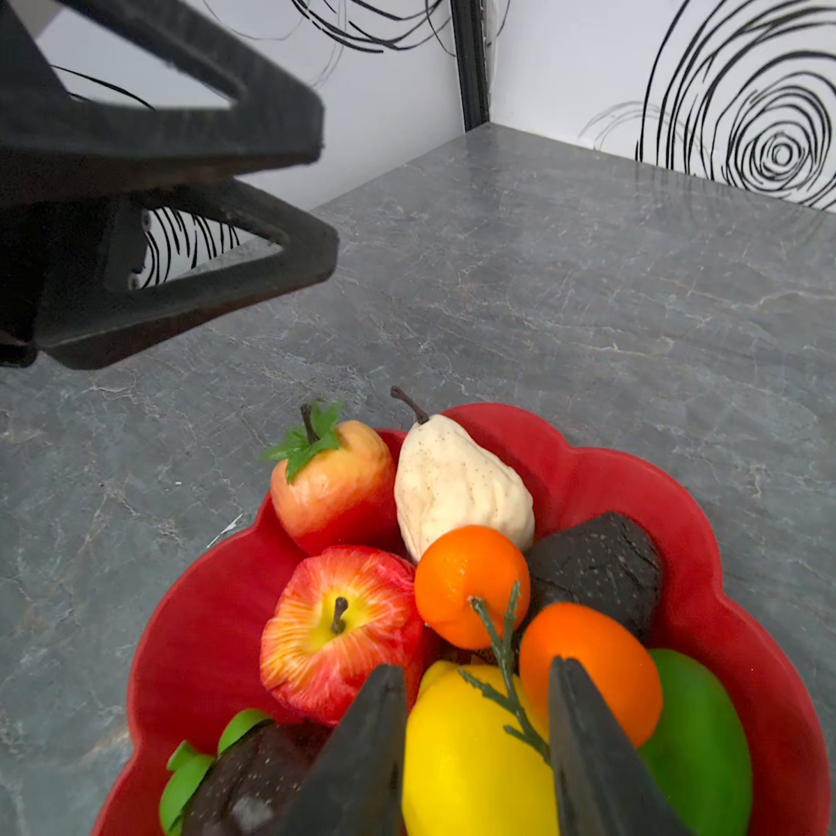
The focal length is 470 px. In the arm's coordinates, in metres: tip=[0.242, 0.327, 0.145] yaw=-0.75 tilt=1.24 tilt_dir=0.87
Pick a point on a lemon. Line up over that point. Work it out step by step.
Lemon: at (472, 760)
Spot straight below the gripper: (497, 760)
Gap right in the image ≈ -0.008 m
Gap up in the image ≈ 0.000 m
Image right, in the arm's axes = (cos(yaw), sin(yaw)) = (cos(-0.75), sin(-0.75)) = (0.732, -0.682)
Image up, in the arm's axes = (-sin(yaw), cos(yaw)) = (0.682, 0.732)
Move = gap right × image right + gap up × image up = -0.008 × (0.732, -0.682) + 0.000 × (0.682, 0.732) = (-0.006, 0.005) m
Target = tip + move = (0.242, 0.327) + (-0.006, 0.005) = (0.236, 0.332) m
Length of the move = √((-0.006)² + 0.005²) = 0.008 m
Lined up already (within 0.02 m)? 0.008 < 0.02, so yes
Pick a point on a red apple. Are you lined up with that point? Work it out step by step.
Red apple: at (338, 636)
Spot straight below the gripper: (497, 760)
Gap right in the image ≈ -0.058 m
Gap up in the image ≈ 0.036 m
Image right, in the arm's axes = (cos(yaw), sin(yaw)) = (cos(-0.75), sin(-0.75)) = (0.732, -0.682)
Image up, in the arm's axes = (-sin(yaw), cos(yaw)) = (0.682, 0.732)
Move = gap right × image right + gap up × image up = -0.058 × (0.732, -0.682) + 0.036 × (0.682, 0.732) = (-0.018, 0.066) m
Target = tip + move = (0.242, 0.327) + (-0.018, 0.066) = (0.224, 0.393) m
Length of the move = √((-0.018)² + 0.066²) = 0.068 m
Lined up (within 0.02 m)? 0.068 ≥ 0.02, so no
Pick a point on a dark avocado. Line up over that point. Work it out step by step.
Dark avocado: at (602, 565)
Spot straight below the gripper: (497, 760)
Gap right in the image ≈ 0.045 m
Gap up in the image ≈ 0.061 m
Image right, in the arm's axes = (cos(yaw), sin(yaw)) = (cos(-0.75), sin(-0.75)) = (0.732, -0.682)
Image up, in the arm's axes = (-sin(yaw), cos(yaw)) = (0.682, 0.732)
Move = gap right × image right + gap up × image up = 0.045 × (0.732, -0.682) + 0.061 × (0.682, 0.732) = (0.075, 0.014) m
Target = tip + move = (0.242, 0.327) + (0.075, 0.014) = (0.317, 0.341) m
Length of the move = √(0.075² + 0.014²) = 0.076 m
Lined up already (within 0.02 m)? 0.076 ≥ 0.02, so no
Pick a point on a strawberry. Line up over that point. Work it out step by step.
Strawberry: at (331, 485)
Spot straight below the gripper: (497, 760)
Gap right in the image ≈ -0.068 m
Gap up in the image ≈ 0.092 m
Image right, in the arm's axes = (cos(yaw), sin(yaw)) = (cos(-0.75), sin(-0.75)) = (0.732, -0.682)
Image up, in the arm's axes = (-sin(yaw), cos(yaw)) = (0.682, 0.732)
Move = gap right × image right + gap up × image up = -0.068 × (0.732, -0.682) + 0.092 × (0.682, 0.732) = (0.013, 0.114) m
Target = tip + move = (0.242, 0.327) + (0.013, 0.114) = (0.255, 0.441) m
Length of the move = √(0.013² + 0.114²) = 0.115 m
Lined up already (within 0.02 m)? 0.115 ≥ 0.02, so no
